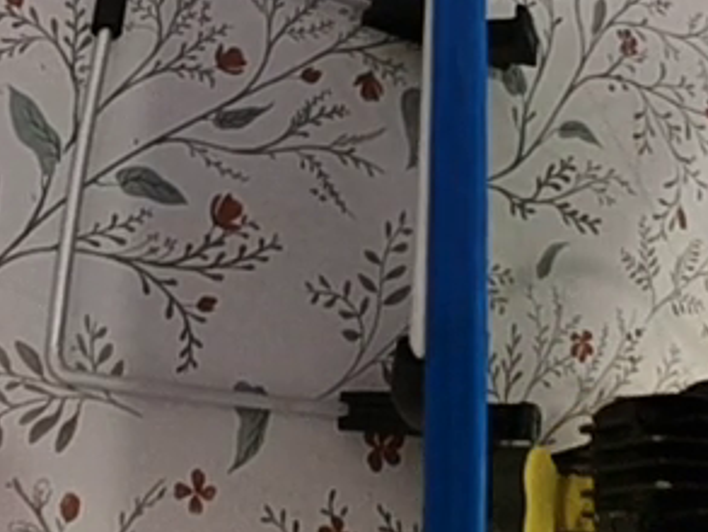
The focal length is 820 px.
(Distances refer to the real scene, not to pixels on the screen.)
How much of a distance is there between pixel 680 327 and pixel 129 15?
27.7 centimetres

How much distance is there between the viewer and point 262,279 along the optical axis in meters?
0.264

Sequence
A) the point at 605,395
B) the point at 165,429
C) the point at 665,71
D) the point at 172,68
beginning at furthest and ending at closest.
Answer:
the point at 665,71, the point at 605,395, the point at 172,68, the point at 165,429

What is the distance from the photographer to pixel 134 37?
0.254 meters

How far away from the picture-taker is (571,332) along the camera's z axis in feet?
1.083

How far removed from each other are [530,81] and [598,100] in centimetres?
4.4

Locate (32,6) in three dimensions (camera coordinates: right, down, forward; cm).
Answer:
(-10.3, -7.8, 23.7)

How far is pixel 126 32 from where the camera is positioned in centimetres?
25.3

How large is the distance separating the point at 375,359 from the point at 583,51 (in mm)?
188

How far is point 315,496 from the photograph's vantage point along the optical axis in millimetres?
259

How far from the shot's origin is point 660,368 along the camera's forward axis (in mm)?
355

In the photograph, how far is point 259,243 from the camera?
26.6cm

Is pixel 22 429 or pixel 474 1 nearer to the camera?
pixel 474 1

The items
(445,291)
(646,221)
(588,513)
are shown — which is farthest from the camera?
(646,221)

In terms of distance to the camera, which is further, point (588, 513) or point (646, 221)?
point (646, 221)

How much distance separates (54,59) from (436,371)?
0.205m

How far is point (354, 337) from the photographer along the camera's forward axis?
0.278 m

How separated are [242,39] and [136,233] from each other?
0.260ft

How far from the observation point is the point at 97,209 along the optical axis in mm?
239

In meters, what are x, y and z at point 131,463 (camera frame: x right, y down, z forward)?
(-0.065, 0.058, 0.232)

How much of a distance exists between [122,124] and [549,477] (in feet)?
0.590

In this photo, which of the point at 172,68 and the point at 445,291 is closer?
the point at 445,291

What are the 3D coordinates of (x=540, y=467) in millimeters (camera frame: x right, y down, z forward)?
(60, 68, 264)
